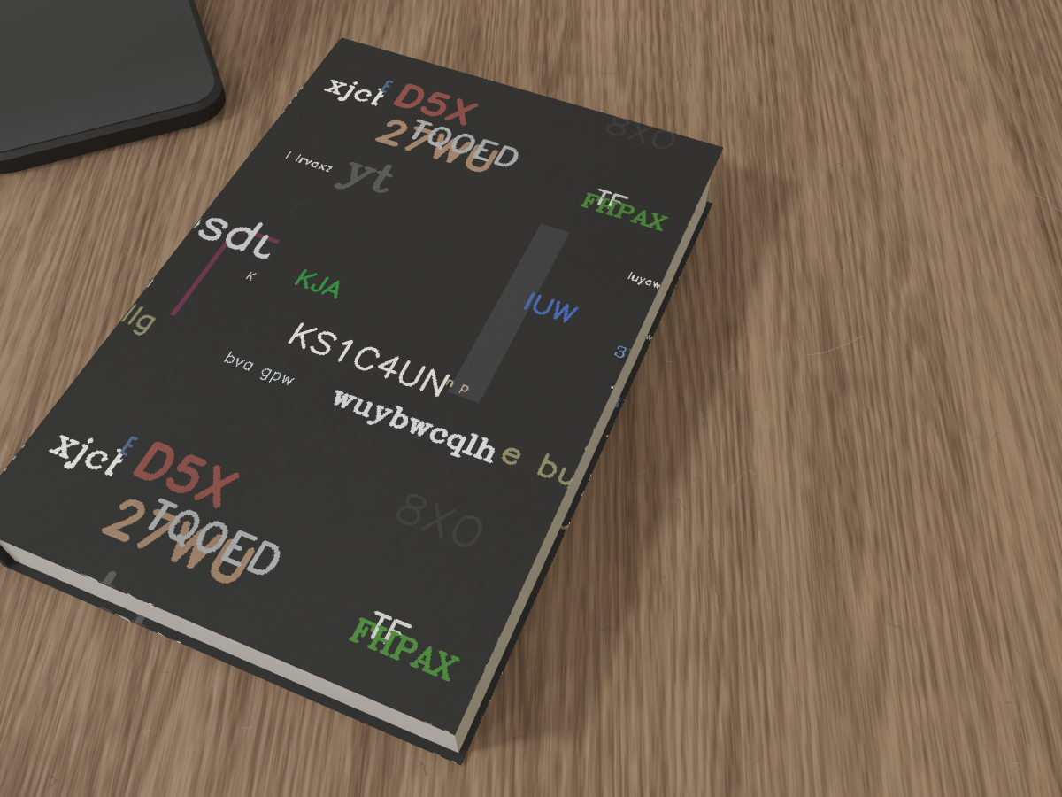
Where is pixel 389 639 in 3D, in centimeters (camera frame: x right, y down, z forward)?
(-2.9, 5.0, 23.0)

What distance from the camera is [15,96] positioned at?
1.120 ft

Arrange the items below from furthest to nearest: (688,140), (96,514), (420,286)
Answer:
1. (688,140)
2. (420,286)
3. (96,514)

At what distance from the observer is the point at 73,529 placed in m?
0.244

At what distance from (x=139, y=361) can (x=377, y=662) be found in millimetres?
98

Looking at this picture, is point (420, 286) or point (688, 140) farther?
point (688, 140)

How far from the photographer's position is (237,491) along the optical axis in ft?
0.817

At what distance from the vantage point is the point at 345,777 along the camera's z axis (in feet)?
0.779

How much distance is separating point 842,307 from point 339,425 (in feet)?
0.468

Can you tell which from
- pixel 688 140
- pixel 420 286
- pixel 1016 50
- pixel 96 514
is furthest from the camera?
pixel 1016 50

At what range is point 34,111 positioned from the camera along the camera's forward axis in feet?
1.108

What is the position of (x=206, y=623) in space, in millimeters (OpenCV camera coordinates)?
(-68, 47, 232)

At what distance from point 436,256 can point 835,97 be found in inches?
5.89

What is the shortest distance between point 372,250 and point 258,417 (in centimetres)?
5.6

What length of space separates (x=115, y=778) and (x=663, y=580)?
129 millimetres

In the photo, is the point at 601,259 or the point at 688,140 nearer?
the point at 601,259

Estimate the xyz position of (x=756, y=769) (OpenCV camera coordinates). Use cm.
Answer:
(4.8, 8.0, 23.8)

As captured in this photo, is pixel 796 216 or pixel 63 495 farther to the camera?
pixel 796 216

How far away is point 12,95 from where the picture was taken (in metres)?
0.342

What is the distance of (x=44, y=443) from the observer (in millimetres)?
256

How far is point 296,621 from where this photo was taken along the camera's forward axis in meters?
0.232

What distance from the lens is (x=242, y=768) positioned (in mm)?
239

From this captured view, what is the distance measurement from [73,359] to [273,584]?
0.104 metres
